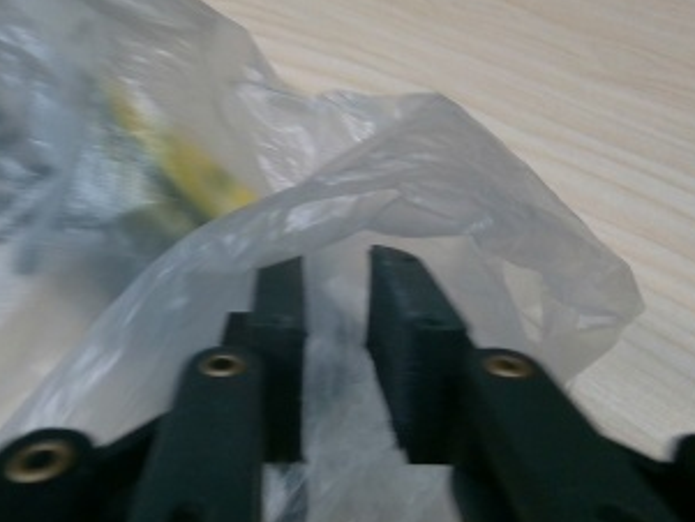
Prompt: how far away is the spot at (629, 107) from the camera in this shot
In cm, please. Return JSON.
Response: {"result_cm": 24}

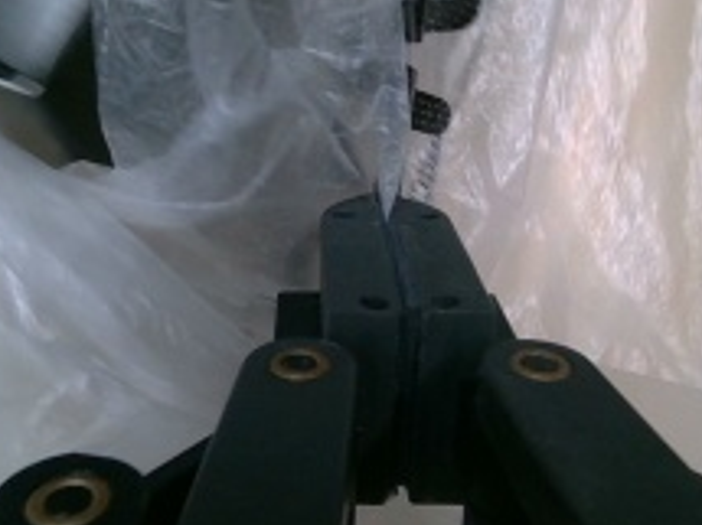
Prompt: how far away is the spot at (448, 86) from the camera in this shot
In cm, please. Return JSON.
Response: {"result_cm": 13}

